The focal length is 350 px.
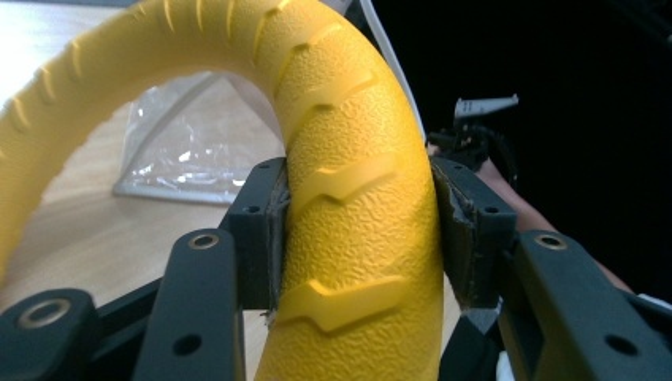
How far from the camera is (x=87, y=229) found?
265 mm

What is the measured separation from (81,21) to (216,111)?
0.629 ft

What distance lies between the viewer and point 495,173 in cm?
53.1

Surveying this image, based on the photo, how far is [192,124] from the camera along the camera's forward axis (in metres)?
0.389

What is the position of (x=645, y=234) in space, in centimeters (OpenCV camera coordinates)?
(90.4, 12.6, 99.7)

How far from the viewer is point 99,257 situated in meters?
0.256

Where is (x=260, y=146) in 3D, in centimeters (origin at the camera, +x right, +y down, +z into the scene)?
(-9.2, -5.4, 42.2)

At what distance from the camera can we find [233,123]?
42.4cm

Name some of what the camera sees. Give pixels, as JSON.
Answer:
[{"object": "ring", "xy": [357, 208]}]

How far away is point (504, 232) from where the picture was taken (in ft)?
0.249

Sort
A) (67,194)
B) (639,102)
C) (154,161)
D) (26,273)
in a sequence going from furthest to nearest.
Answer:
(639,102), (154,161), (67,194), (26,273)

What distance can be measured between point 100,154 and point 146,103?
68 mm

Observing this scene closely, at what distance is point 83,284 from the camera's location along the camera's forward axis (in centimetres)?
24.1

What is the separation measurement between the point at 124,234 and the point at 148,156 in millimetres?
89

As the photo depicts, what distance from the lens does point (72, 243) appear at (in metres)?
0.253

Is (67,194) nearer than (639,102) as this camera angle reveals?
Yes

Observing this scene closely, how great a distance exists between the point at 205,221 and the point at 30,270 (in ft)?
0.408

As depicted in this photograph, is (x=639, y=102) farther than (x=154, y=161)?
Yes
